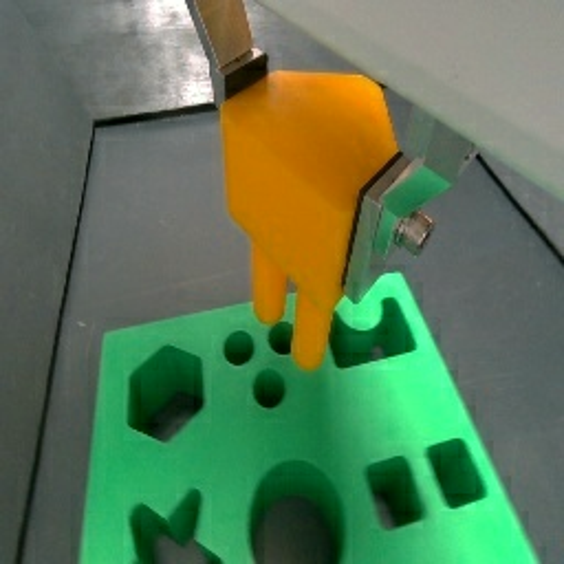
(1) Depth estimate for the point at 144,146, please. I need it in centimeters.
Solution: 46
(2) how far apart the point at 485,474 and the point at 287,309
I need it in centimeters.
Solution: 14
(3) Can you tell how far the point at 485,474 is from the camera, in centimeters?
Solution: 20
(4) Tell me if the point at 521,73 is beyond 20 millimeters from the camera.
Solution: Yep.
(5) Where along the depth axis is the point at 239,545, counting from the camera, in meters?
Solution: 0.18
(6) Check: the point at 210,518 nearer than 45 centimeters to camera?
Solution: Yep.
